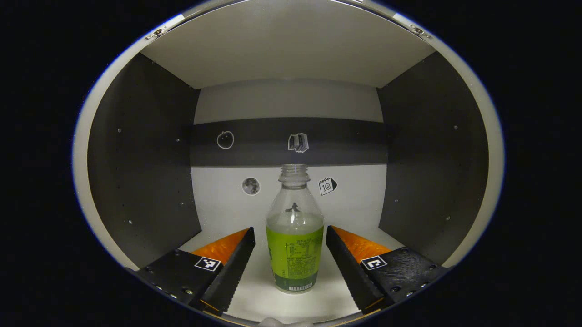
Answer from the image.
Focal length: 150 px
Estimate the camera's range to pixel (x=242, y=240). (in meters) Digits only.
0.109

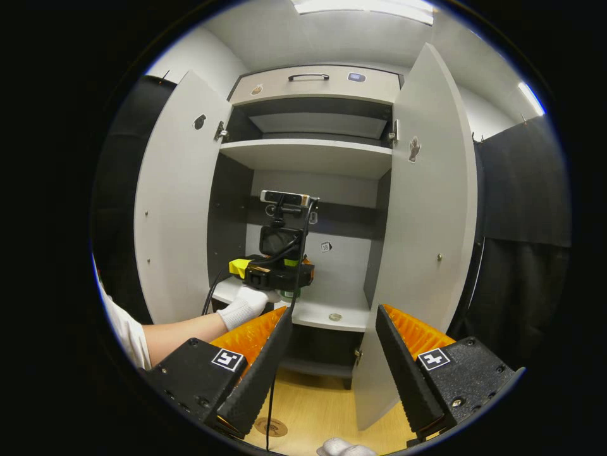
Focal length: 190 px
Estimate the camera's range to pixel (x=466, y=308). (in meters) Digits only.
0.747

